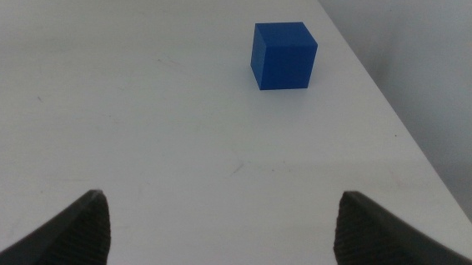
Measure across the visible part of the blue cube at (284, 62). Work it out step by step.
Physical size ≈ 6.7 cm
Edge pixels: (284, 22), (284, 88)
Apparent size = 88 − 22 = 66 px
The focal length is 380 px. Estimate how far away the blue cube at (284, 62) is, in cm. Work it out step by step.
Depth = focal length × physical size / apparent size = 380 × 6.7 / 66 = 38.6 cm
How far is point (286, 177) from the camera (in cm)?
29.6
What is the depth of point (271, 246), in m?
0.248
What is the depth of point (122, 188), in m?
0.283
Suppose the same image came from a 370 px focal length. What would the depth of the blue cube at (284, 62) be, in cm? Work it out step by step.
Depth = focal length × physical size / apparent size = 370 × 6.7 / 66 = 37.6 cm
